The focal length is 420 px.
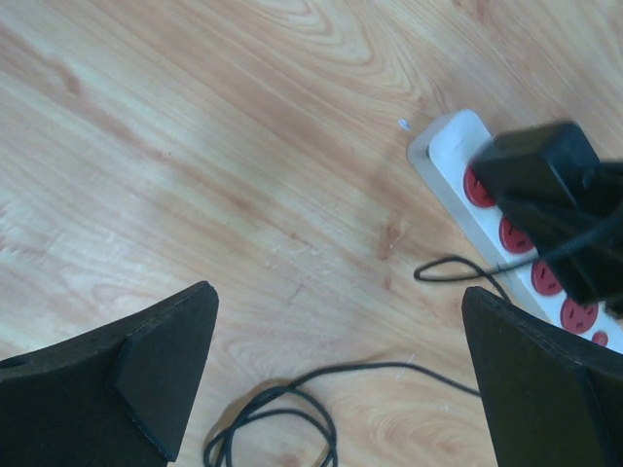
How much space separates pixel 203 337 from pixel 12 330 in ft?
0.543

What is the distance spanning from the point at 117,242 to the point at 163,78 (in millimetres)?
98

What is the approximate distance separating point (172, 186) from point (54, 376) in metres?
0.195

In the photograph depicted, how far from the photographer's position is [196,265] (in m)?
0.261

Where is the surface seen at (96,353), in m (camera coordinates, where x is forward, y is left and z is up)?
(0.084, 0.041, -0.023)

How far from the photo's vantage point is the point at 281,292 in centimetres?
27.6

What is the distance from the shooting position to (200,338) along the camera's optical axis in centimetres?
13.4

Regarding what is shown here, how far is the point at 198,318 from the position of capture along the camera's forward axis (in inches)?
5.20

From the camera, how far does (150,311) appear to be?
0.371 feet

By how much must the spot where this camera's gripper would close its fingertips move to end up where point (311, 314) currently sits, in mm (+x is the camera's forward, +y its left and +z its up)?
(134, 10, -35)

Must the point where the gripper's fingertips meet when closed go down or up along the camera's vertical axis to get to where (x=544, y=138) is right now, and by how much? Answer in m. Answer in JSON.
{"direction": "up", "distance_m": 0.071}

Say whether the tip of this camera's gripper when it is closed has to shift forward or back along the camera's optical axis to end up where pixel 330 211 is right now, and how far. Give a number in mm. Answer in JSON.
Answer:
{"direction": "forward", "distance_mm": 131}

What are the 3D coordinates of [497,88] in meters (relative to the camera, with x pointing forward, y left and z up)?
(0.303, -0.139, 0.108)

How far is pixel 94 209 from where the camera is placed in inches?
9.63

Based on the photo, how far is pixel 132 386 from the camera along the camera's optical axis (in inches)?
3.65

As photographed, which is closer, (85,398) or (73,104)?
(85,398)

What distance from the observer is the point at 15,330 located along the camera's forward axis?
9.46 inches

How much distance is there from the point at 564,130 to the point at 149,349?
0.220m

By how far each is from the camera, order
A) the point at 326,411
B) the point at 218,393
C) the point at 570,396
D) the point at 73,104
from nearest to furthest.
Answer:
the point at 570,396 → the point at 73,104 → the point at 218,393 → the point at 326,411

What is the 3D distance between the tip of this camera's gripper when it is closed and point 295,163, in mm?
139

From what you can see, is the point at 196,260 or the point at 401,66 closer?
the point at 196,260

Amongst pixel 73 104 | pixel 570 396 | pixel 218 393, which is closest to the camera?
pixel 570 396

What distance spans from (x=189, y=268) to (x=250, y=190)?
0.060 metres

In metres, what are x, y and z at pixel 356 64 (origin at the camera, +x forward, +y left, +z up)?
(0.274, -0.030, 0.111)

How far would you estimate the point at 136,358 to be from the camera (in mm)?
94

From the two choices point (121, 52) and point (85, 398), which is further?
point (121, 52)

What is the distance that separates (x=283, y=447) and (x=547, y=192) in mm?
234
